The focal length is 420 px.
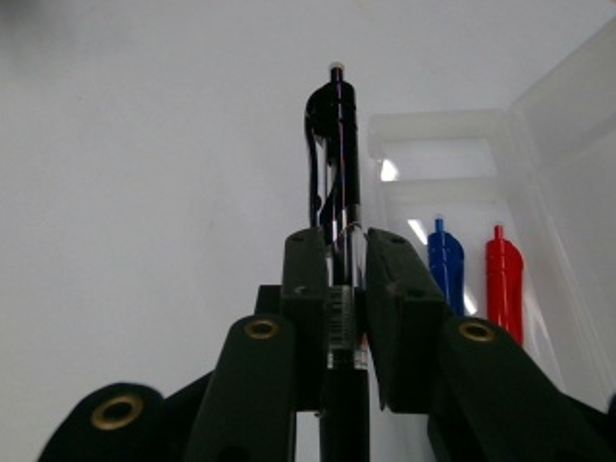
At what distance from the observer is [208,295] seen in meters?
0.195

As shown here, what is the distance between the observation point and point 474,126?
0.227 meters

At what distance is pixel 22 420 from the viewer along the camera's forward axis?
0.563 feet

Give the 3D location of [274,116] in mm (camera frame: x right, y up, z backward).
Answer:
(-20, 67, -245)

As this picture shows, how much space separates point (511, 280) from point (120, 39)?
281mm

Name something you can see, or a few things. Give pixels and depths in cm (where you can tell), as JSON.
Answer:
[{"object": "open clear box", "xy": [568, 164]}, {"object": "blue pen", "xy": [445, 260], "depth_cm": 18.9}, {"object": "white table", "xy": [87, 193], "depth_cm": 22.3}, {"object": "red pen", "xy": [503, 274], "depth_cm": 18.6}, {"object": "black pen", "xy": [333, 174], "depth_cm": 10.1}]

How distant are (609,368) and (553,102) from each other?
119 mm

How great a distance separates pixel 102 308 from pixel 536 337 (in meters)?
0.196

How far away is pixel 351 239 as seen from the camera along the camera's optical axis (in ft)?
0.314

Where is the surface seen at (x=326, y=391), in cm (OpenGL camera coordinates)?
(0.3, -3.1, -8.0)

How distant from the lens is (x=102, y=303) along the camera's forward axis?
194 mm

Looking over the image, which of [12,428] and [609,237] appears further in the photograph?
[609,237]

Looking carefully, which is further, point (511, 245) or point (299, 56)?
point (299, 56)

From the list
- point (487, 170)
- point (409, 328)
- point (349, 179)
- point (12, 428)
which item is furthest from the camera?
point (487, 170)

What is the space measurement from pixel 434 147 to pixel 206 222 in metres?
0.129

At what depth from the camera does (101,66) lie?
268 millimetres

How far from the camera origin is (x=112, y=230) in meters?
0.212

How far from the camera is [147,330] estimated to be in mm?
188
